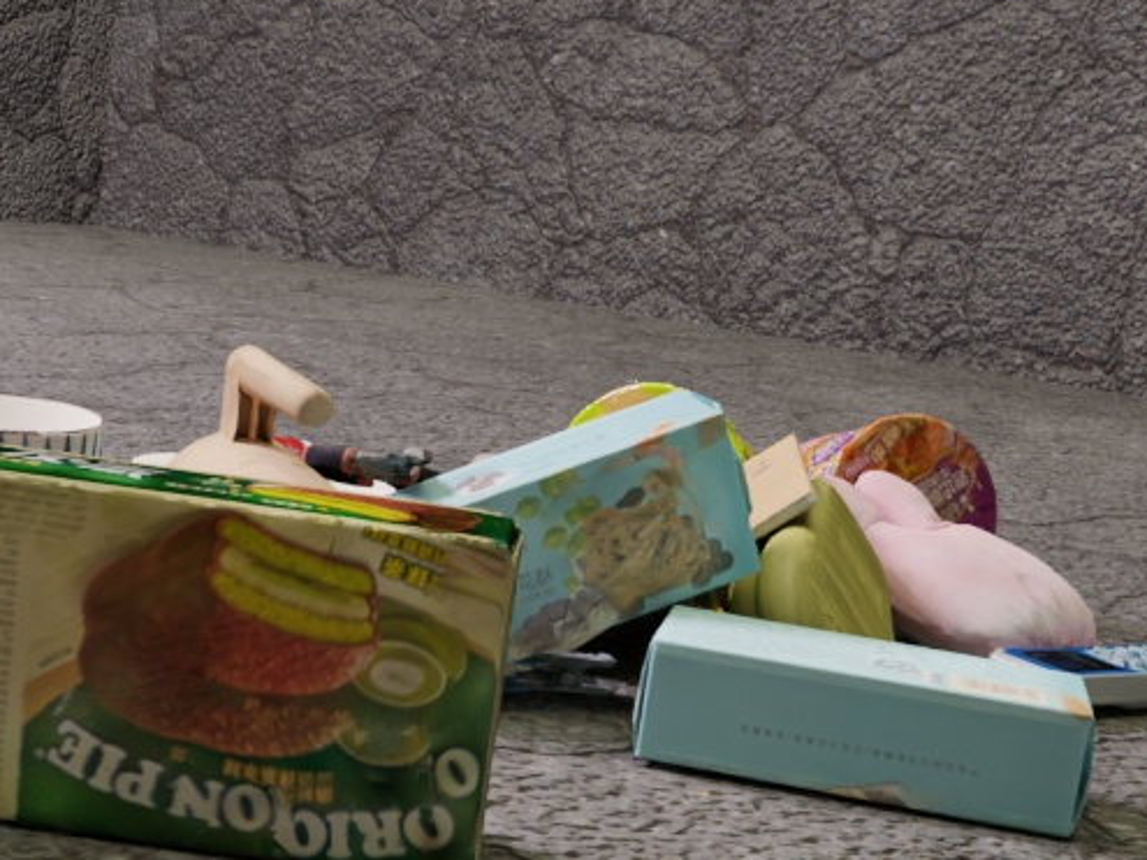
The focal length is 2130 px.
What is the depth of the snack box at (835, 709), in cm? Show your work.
Endpoints: (640, 674), (1093, 758)
Actual size ≈ 18.3 cm
Size in the image = √((1093 − 640)² + (758 − 674)²) = 461 px
Depth = focal length × actual size ÷ size in the image = 2130 × 18.3 ÷ 461 = 84.6 cm
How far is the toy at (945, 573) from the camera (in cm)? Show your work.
Endpoints: (828, 481), (1096, 637)
Actual size ≈ 16.0 cm
Size in the image = √((1096 − 828)² + (637 − 481)²) = 310 px
Depth = focal length × actual size ÷ size in the image = 2130 × 16.0 ÷ 310 = 109.9 cm
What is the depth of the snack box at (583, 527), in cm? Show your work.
Endpoints: (422, 501), (693, 391)
Actual size ≈ 12.3 cm
Size in the image = √((693 − 422)² + (501 − 391)²) = 292 px
Depth = focal length × actual size ÷ size in the image = 2130 × 12.3 ÷ 292 = 89.7 cm
